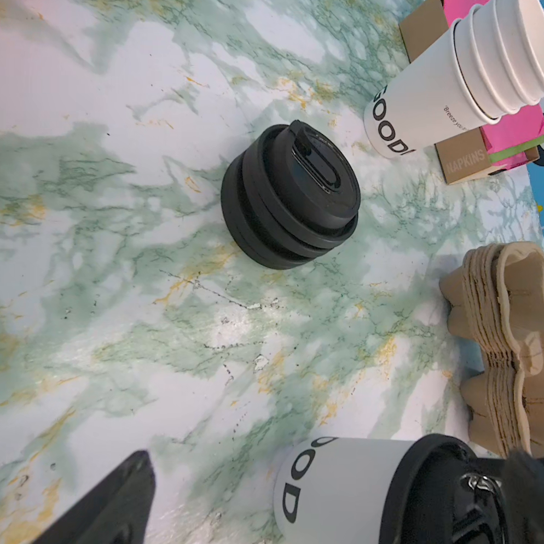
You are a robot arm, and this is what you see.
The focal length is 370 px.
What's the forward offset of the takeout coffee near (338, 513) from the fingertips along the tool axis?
2.0 inches
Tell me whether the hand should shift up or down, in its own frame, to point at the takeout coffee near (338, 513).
down
